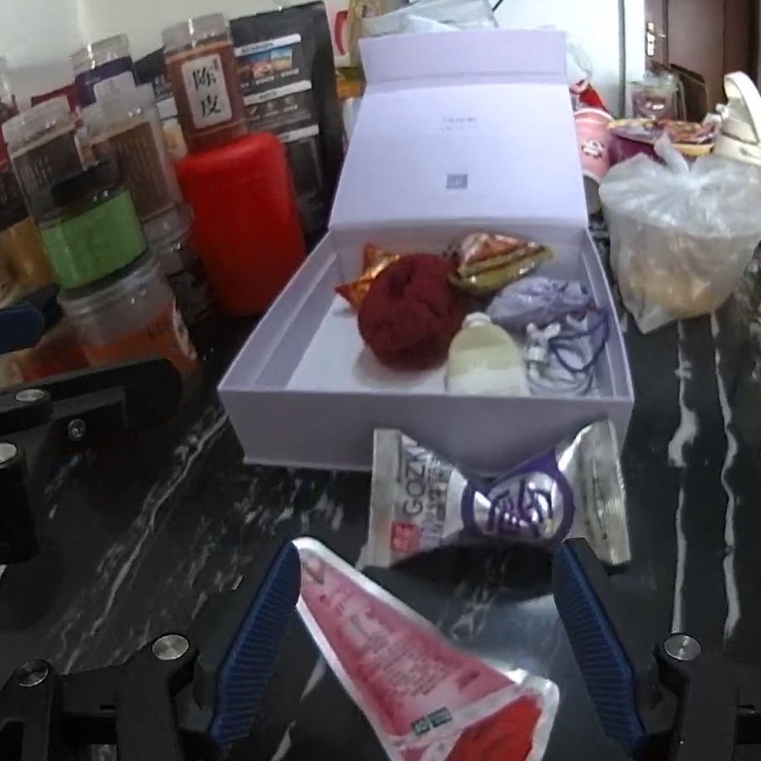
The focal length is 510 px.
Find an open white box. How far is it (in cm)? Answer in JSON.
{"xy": [273, 400], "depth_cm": 26.4}
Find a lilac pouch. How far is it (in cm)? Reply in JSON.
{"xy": [537, 301], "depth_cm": 34.3}
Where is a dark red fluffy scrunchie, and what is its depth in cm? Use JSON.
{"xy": [409, 317], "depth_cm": 32.1}
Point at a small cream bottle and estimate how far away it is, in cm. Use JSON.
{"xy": [487, 359], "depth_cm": 31.8}
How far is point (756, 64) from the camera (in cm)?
235.8
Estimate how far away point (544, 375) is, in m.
0.325
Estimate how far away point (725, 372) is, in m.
0.321
